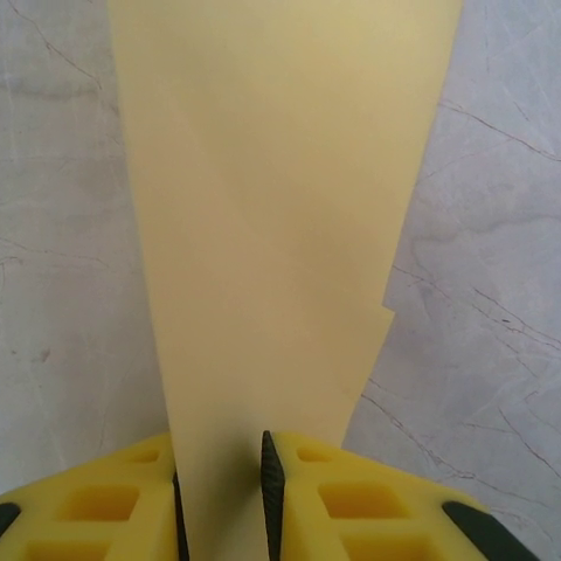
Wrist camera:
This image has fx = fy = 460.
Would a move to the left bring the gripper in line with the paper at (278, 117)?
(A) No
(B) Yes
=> (A) No
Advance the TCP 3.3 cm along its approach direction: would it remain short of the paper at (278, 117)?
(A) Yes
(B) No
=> (A) Yes
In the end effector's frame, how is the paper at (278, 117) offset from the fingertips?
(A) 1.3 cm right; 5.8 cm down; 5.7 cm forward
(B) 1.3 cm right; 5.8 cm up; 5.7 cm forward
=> (B) 1.3 cm right; 5.8 cm up; 5.7 cm forward
